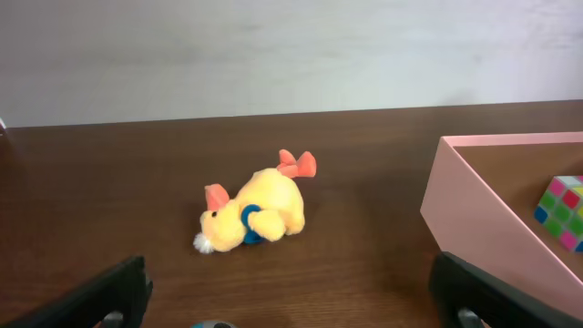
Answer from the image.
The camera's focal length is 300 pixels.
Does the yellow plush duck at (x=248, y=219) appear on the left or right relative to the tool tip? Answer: Left.
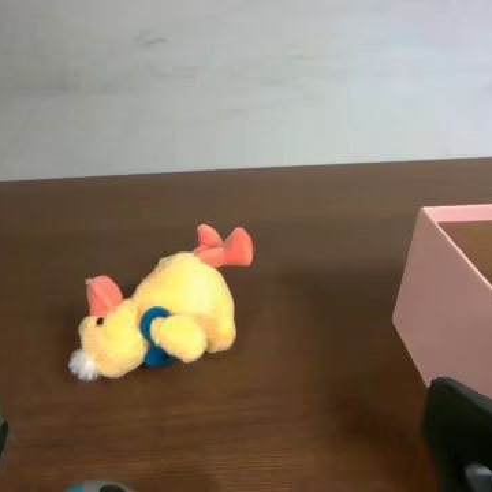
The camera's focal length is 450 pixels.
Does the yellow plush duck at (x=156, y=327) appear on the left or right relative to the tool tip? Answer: Left.
